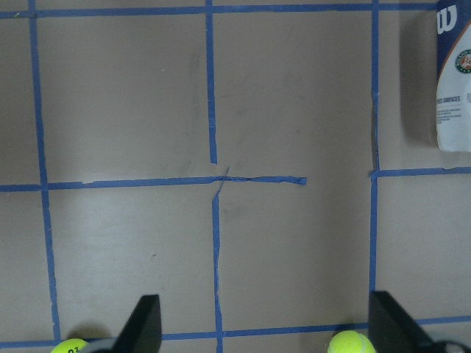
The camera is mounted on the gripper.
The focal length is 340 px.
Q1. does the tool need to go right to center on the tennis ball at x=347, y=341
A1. Yes

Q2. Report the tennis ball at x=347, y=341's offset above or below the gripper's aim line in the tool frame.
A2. Down by 0.215 m

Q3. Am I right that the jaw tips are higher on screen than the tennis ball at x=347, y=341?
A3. Yes

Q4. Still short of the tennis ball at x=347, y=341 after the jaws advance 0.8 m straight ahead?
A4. No

